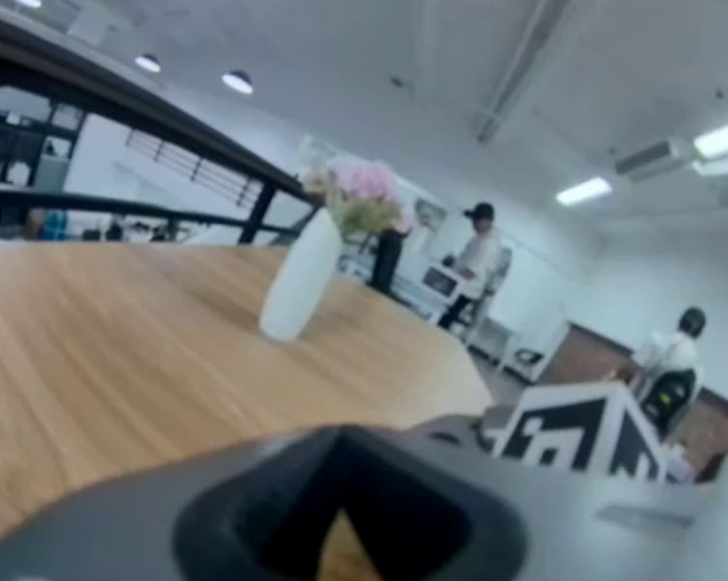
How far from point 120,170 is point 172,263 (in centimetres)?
658.1

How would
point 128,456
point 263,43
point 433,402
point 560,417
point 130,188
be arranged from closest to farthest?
point 560,417, point 128,456, point 433,402, point 263,43, point 130,188

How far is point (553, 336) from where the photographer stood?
5005 mm

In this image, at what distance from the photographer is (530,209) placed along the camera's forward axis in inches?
185.17

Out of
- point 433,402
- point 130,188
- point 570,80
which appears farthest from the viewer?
point 130,188

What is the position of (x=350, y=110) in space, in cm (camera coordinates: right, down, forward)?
(-18.4, -306.9, 445.4)

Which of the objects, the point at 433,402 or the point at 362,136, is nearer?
the point at 433,402

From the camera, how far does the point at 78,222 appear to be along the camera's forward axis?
357.7 cm

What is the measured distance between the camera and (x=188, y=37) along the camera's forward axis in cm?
369.2

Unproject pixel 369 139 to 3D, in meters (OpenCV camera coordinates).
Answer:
(0.132, -2.565, 4.595)

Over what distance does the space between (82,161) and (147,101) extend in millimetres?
6483

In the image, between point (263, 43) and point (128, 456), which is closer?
point (128, 456)

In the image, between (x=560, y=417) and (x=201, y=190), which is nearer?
(x=560, y=417)

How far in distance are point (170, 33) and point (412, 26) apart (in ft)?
14.839

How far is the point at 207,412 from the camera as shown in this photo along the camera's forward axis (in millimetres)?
225

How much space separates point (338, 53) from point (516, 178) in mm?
3561

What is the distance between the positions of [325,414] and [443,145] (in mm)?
5130

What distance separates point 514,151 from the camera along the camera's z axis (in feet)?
14.354

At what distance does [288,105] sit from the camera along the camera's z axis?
4.472 m

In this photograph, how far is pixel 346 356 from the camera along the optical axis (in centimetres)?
49.2

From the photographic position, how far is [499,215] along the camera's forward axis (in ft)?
15.659

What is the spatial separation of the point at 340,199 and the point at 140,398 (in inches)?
12.56

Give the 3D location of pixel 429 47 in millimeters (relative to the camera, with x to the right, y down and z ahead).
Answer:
(865, -2951, 2885)
